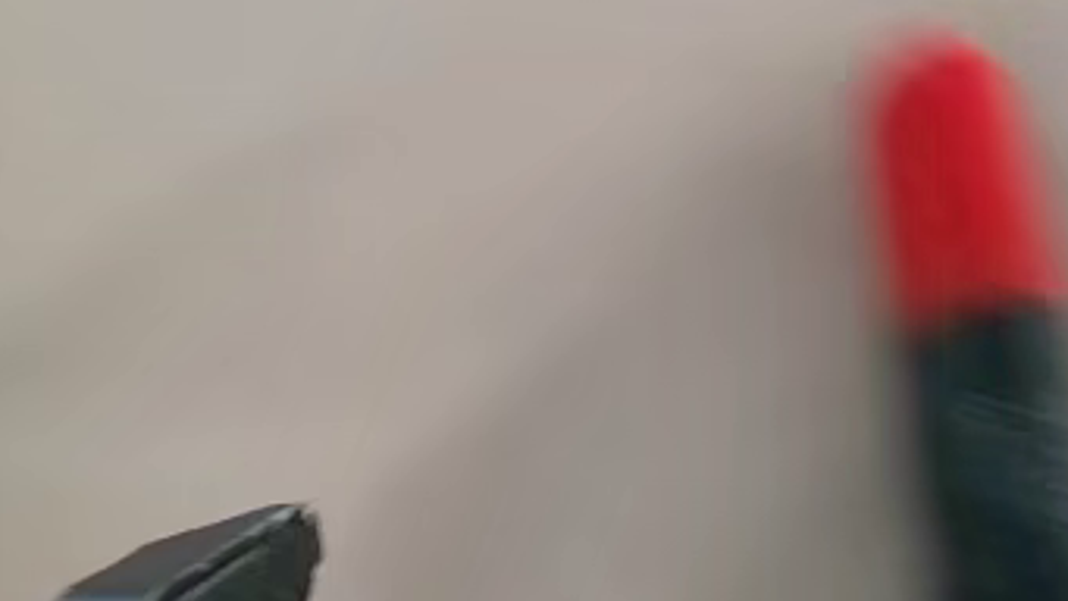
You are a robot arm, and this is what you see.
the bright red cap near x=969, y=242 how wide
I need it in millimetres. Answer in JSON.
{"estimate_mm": 16}
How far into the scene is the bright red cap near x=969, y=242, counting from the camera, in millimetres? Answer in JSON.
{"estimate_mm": 118}
